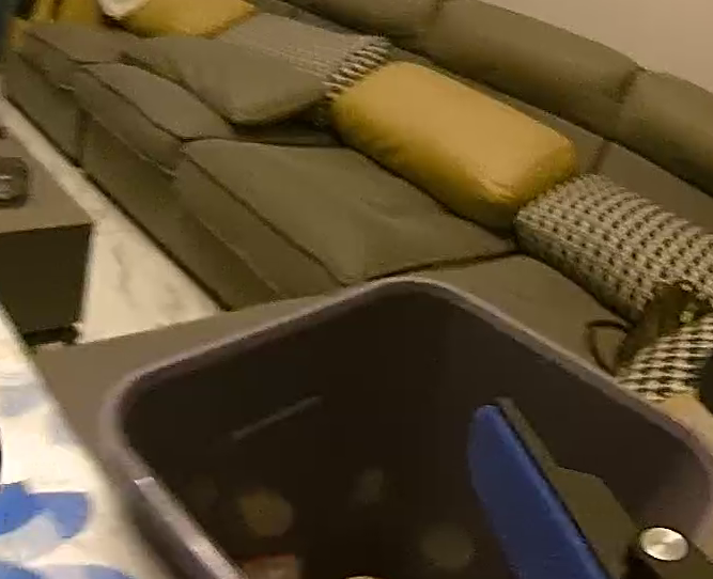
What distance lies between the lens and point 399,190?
161.5 centimetres

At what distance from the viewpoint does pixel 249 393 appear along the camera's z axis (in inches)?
13.15

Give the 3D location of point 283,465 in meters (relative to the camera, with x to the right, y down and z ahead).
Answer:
(-0.041, 0.105, 0.379)

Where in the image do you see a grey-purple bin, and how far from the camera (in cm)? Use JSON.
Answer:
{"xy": [662, 450], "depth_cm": 31.5}

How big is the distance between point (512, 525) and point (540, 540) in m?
0.010

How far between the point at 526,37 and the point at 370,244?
2.966 ft

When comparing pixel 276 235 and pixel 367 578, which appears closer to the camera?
pixel 367 578

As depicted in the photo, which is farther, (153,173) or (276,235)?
(153,173)

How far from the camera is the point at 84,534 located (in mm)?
242

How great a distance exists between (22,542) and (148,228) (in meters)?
1.582

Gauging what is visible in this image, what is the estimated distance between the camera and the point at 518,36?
1753mm

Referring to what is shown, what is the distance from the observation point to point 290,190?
138.4cm

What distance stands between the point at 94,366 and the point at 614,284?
1.045 meters

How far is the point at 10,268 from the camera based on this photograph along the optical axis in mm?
892

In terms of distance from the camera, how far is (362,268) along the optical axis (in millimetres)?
1236

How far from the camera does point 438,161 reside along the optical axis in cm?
159.6

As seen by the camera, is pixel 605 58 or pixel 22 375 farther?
pixel 605 58

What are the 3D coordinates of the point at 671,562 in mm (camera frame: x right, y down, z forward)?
(44, 36, 75)
